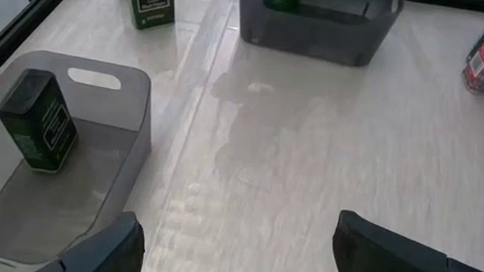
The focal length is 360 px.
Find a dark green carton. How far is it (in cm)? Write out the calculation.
Position in the image: (34, 113)
Edge pixels: (18, 80), (63, 161)
Span in pixels = √((63 - 18)² + (161 - 80)²) = 93 px
True span ≈ 9.3 cm
Depth = focal length × true span / span in pixels = 360 × 9.3 / 93 = 36.0 cm
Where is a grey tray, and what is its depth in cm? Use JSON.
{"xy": [8, 214], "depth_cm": 36.2}
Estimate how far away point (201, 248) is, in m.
0.34
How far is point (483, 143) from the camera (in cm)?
41.3
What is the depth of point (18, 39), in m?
0.54
